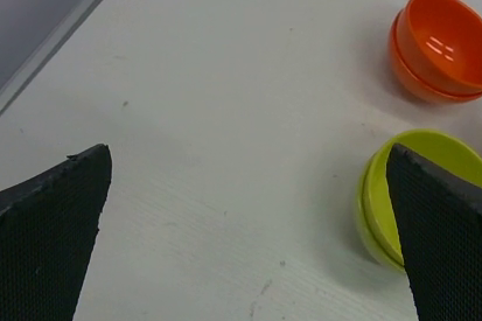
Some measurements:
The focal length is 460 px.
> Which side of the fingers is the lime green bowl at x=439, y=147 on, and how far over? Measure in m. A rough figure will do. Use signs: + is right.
0.15
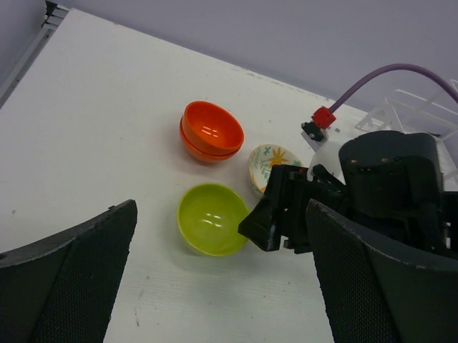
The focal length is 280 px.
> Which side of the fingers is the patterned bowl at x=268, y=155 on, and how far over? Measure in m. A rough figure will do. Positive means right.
0.07
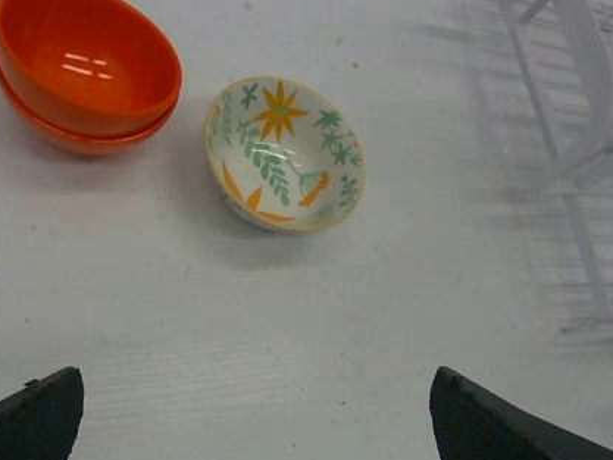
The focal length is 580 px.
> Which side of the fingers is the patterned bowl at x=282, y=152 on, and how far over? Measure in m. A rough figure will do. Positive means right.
0.01
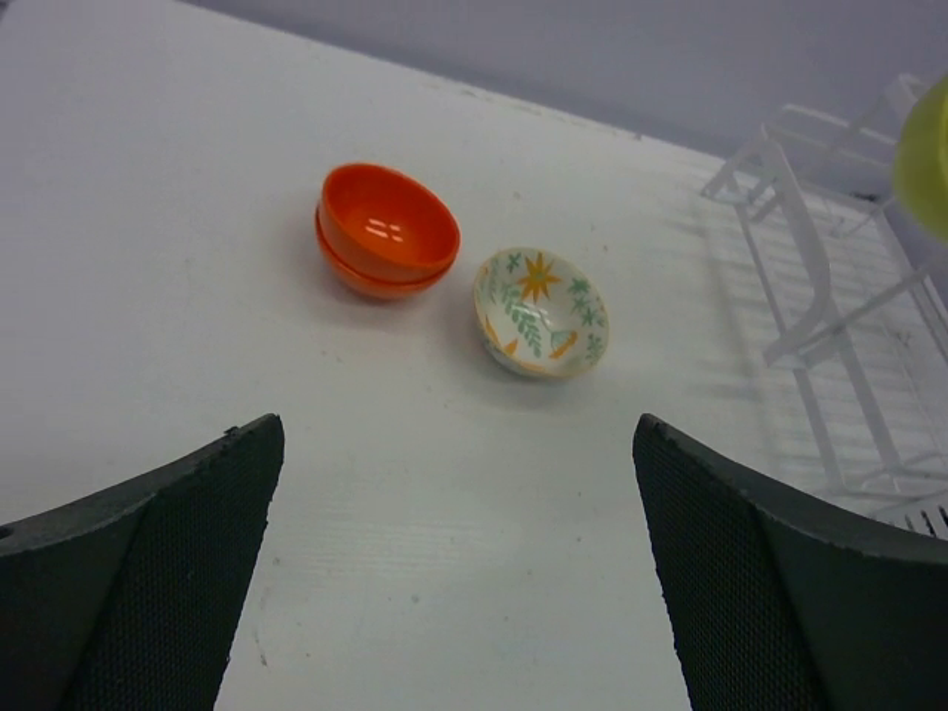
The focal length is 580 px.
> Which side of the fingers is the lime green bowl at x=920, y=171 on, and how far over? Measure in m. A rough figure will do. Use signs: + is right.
0.23
